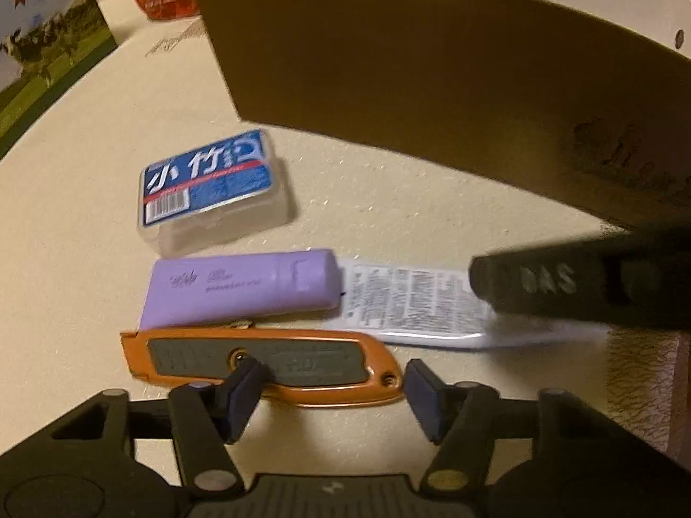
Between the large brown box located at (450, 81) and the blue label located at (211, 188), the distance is 14 cm.
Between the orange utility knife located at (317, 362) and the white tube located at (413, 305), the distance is 5 cm.
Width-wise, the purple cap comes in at 3 cm.
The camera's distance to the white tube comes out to 19 cm.
